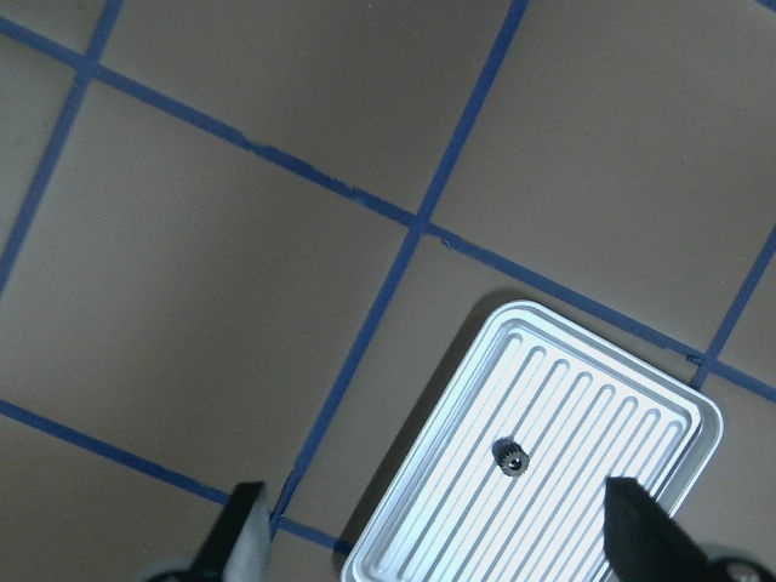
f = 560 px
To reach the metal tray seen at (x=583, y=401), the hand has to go right.
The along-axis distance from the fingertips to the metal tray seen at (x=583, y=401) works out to 24.7 cm.
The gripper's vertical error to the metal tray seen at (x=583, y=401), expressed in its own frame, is 5.0 cm down.
